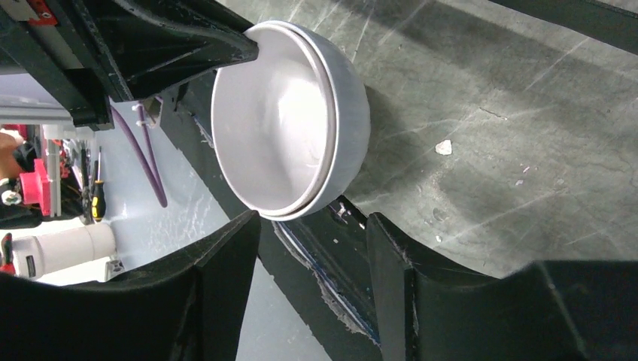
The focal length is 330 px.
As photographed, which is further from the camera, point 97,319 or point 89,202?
point 89,202

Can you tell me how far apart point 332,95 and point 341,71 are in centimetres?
1.6

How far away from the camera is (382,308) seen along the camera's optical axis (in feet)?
0.345

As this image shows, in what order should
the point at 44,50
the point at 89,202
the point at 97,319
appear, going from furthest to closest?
the point at 89,202
the point at 44,50
the point at 97,319

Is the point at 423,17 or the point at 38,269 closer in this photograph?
the point at 423,17

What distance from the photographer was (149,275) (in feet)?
0.247

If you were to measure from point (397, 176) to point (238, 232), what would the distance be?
0.127m

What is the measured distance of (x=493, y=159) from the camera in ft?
0.566

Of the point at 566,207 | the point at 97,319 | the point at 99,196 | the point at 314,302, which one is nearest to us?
the point at 97,319

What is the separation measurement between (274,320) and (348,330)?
9.9 centimetres

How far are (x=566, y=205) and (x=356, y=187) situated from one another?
0.407ft

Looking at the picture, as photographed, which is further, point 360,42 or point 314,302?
point 314,302

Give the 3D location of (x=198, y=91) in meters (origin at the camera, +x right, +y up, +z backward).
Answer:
(-0.148, 0.102, -0.380)

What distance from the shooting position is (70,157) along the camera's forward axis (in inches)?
34.66

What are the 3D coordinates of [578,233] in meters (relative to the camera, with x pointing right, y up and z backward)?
(0.118, -0.025, -0.150)

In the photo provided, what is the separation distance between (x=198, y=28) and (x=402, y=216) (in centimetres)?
16.0

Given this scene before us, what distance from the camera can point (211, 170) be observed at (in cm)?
37.0

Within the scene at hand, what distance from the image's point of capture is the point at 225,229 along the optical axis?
0.392 ft

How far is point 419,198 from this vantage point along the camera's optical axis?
0.670 feet

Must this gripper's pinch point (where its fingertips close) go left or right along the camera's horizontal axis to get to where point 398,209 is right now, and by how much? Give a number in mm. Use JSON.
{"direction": "right", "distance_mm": 54}

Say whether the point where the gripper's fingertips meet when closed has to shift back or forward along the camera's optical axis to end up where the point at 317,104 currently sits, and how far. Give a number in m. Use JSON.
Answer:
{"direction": "forward", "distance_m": 0.062}

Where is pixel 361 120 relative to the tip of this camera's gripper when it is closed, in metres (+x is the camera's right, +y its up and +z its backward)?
(0.025, 0.049, -0.021)

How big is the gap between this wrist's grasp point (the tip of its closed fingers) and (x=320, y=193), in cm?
2.5

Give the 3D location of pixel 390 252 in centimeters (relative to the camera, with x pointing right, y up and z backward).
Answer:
(1.9, -2.1, -9.5)

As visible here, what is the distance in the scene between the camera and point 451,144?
0.187 meters

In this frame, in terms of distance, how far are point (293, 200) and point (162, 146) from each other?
1.113 ft

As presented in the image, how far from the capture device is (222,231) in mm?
116
